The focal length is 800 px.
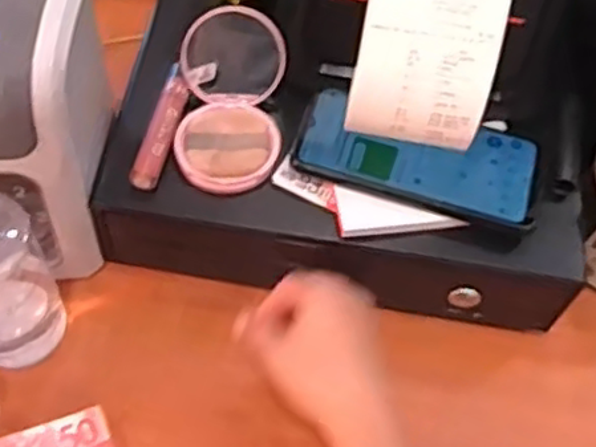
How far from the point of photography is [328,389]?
444 millimetres

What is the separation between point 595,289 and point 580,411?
0.329 feet

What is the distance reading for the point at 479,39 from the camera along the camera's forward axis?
1.559ft

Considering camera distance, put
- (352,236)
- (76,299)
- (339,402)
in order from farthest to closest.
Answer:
(76,299) → (352,236) → (339,402)

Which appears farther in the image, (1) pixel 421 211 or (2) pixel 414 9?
(1) pixel 421 211

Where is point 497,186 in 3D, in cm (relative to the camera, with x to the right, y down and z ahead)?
(12.8, -2.4, 53.3)

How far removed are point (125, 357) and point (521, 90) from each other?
339mm

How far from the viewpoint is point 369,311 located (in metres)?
0.476

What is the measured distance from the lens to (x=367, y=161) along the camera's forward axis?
1.755ft

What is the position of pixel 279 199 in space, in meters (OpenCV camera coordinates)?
(-0.013, -0.016, 0.543)

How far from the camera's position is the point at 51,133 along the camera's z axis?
467mm

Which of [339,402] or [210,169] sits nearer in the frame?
[339,402]

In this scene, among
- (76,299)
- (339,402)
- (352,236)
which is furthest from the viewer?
(76,299)

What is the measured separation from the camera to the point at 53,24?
1.491ft

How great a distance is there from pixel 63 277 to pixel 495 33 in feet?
1.112

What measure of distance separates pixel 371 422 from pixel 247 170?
0.192 meters

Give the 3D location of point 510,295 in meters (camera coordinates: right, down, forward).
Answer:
(0.144, 0.049, 0.561)

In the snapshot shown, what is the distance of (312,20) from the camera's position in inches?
21.17

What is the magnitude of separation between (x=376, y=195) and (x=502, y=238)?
0.291 feet

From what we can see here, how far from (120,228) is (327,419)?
8.42 inches

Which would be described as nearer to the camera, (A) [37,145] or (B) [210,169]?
(A) [37,145]

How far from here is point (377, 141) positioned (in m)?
0.545

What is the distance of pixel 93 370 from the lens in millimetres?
565
